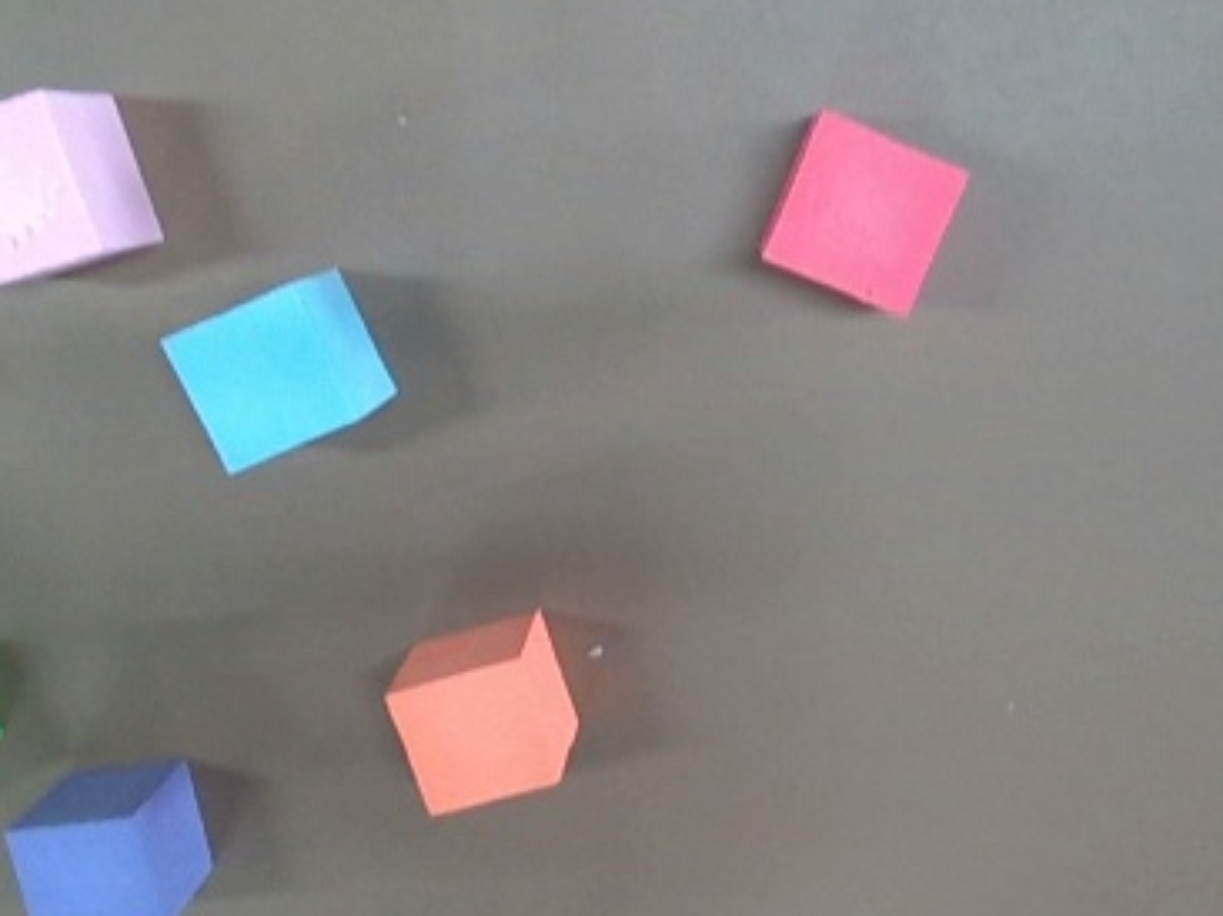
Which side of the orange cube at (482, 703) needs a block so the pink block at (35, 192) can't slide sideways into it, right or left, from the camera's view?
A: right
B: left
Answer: B: left
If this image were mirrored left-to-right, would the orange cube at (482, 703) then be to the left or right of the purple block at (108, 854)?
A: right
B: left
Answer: B: left
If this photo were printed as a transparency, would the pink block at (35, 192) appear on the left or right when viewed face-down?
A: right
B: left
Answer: A: right
